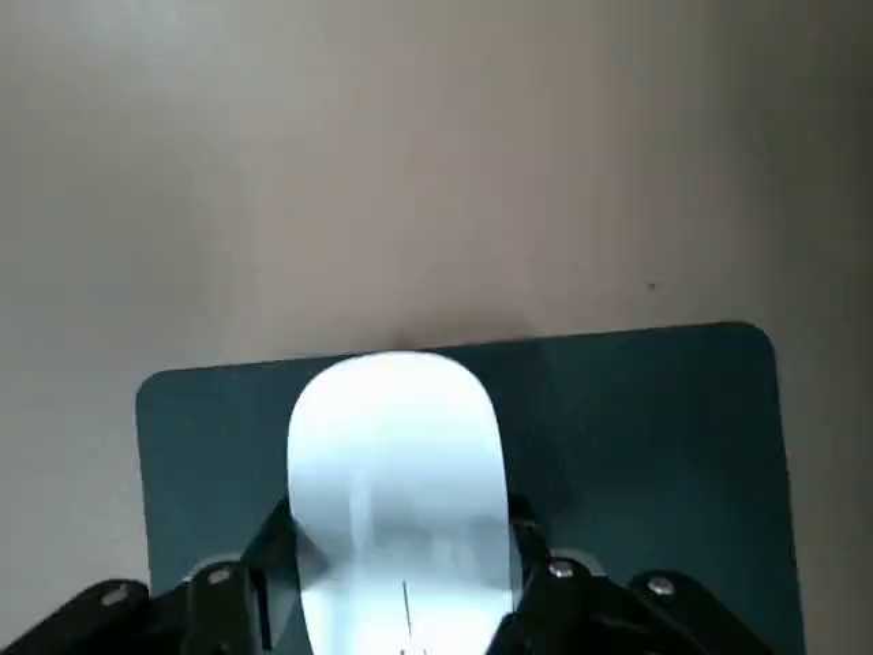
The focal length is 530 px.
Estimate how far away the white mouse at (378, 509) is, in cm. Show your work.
True size ≈ 5.7 cm
Edges: (294, 520), (506, 494)
Size in pixels = sqrt((506 - 294)^2 + (520 - 494)^2) = 214 px
Depth = focal length * true size / size in pixels = 530 * 5.7 / 214 = 14.1 cm
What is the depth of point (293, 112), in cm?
17.7
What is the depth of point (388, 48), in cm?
17.4
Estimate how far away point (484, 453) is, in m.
0.14
